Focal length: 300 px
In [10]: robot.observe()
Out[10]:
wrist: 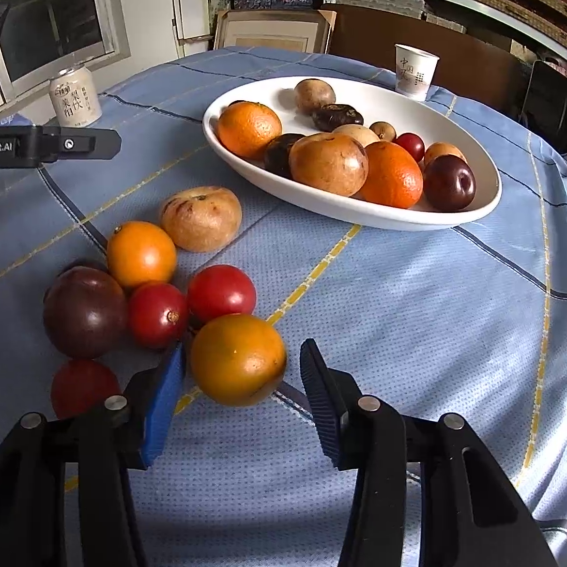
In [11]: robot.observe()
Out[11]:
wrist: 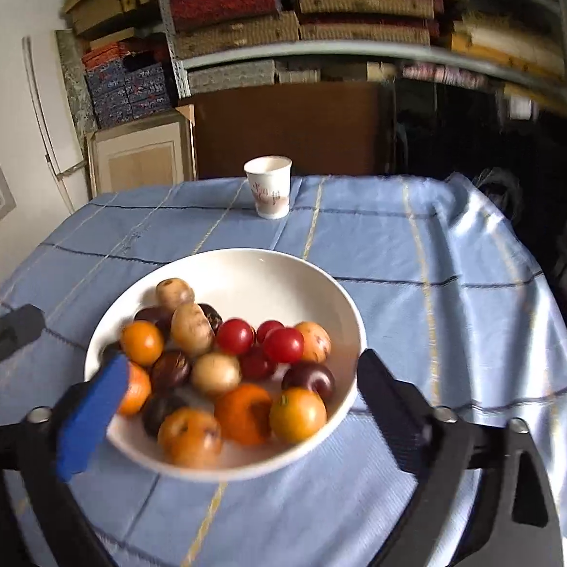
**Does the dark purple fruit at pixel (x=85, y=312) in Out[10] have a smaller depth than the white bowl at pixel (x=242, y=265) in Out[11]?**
yes

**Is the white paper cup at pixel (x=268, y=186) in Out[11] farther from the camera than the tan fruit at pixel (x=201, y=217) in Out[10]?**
yes

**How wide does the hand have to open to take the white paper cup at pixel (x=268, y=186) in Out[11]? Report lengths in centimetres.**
about 6.2 cm

